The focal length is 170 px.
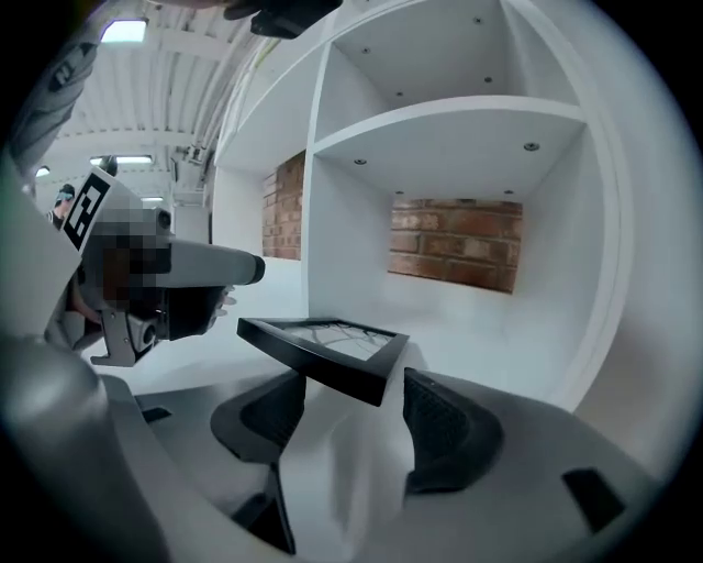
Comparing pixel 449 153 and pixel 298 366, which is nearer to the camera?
pixel 298 366

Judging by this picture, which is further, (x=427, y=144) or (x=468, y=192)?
(x=468, y=192)

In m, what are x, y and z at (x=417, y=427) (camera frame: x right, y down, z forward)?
(0.036, 0.081, 0.071)

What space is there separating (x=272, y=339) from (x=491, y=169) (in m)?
0.371

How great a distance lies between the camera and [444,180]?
0.274 m

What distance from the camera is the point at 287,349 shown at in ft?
0.315

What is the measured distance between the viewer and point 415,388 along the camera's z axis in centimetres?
7.5

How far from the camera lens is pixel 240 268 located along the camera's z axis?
116mm

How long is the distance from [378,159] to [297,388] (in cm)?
30.6

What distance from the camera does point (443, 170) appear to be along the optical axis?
0.781 feet

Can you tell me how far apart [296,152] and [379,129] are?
0.763 metres

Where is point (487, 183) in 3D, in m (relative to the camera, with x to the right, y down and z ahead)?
(0.261, -0.193, 0.241)

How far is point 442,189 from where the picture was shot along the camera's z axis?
314mm

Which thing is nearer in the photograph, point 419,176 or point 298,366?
point 298,366

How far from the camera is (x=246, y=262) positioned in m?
0.120

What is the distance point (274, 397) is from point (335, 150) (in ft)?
0.949

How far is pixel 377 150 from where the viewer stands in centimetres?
20.4
